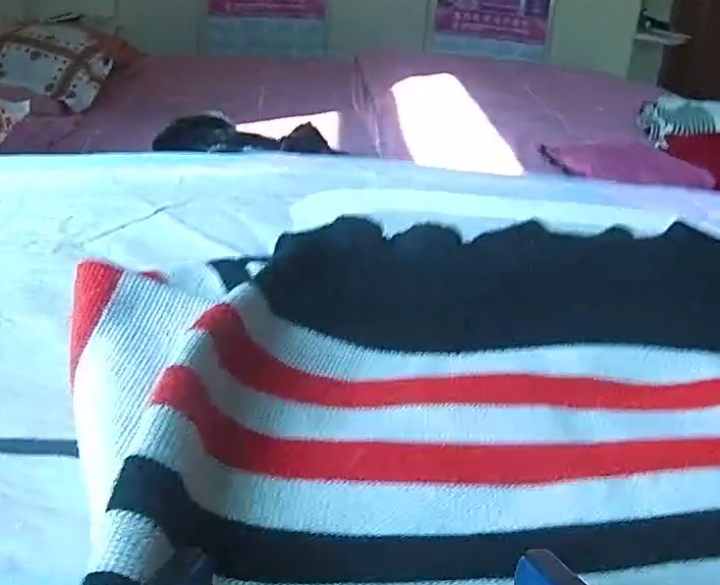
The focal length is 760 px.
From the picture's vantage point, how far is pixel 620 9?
2505 millimetres

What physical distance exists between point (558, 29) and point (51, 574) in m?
2.67

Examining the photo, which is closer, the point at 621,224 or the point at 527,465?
the point at 527,465

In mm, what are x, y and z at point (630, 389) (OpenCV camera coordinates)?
(91, 31, 243)

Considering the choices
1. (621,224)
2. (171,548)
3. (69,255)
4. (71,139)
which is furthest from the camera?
(71,139)

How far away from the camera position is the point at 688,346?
279 mm

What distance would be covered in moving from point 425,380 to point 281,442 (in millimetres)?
55

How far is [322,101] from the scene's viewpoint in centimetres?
164.7

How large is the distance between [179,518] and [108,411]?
0.06m

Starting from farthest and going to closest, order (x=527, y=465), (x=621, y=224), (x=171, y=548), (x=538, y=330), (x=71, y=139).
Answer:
(x=71, y=139)
(x=621, y=224)
(x=538, y=330)
(x=527, y=465)
(x=171, y=548)

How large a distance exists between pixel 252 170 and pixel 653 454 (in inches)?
11.26

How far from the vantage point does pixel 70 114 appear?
4.836 feet

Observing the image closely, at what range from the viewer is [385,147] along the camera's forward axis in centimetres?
129.5

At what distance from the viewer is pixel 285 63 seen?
195.0 cm

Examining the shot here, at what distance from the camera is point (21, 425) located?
225mm

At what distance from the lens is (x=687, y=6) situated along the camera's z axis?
292.1cm

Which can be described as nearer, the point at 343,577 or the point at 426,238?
the point at 343,577

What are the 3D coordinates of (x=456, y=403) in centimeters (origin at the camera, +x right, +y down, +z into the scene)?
(3.0, 3.4, 23.2)

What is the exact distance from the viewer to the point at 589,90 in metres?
1.83

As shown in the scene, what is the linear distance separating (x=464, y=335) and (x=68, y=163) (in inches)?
11.21

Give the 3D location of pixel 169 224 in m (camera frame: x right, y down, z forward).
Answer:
(-0.092, -0.034, 0.362)

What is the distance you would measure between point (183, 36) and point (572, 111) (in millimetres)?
1403

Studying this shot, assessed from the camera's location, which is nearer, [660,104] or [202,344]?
[202,344]
